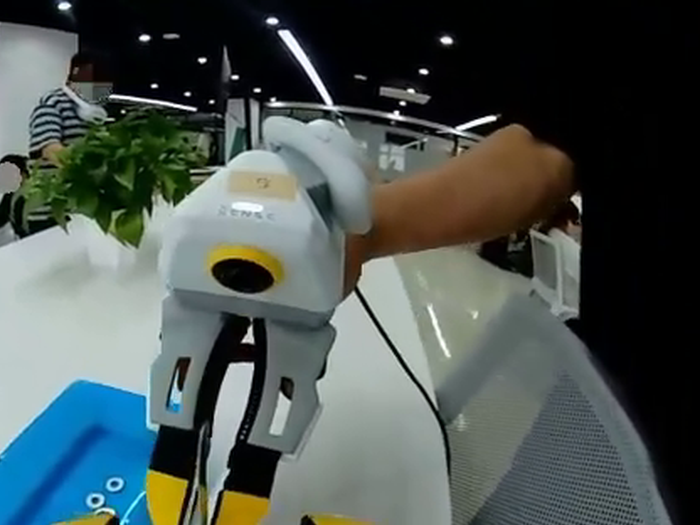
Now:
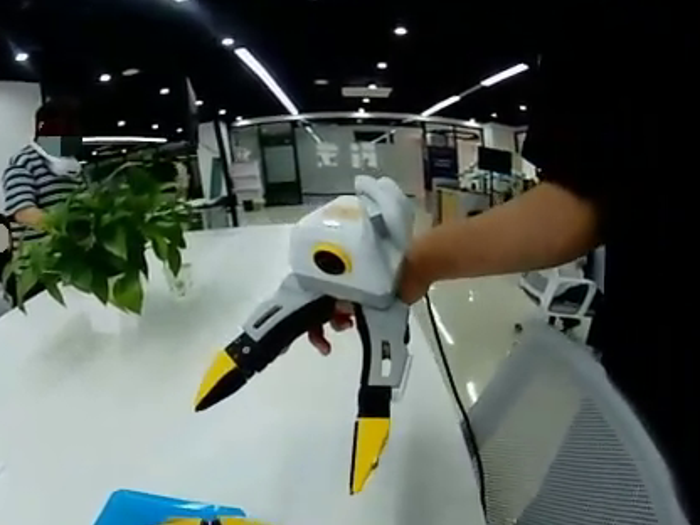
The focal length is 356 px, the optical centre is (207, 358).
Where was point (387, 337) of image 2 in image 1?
moved
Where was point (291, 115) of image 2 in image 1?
[326, 105]
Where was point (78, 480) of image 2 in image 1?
[46, 382]
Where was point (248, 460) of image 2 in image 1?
hidden
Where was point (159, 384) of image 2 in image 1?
[142, 311]
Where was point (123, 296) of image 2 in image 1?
[124, 229]
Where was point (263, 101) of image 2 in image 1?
[299, 86]
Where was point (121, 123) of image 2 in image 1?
[154, 86]
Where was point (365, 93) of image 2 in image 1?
[403, 96]
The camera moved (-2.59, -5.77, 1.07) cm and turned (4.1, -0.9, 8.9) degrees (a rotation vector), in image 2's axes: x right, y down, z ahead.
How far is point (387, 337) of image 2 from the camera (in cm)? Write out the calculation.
Same point in image 1: it moved, so can't triangulate
Estimated depth: about 22.0 cm
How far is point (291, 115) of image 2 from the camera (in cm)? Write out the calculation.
Same point in image 1: (326, 105)
Lens distortion: too large to triangulate
Estimated depth: about 509.9 cm
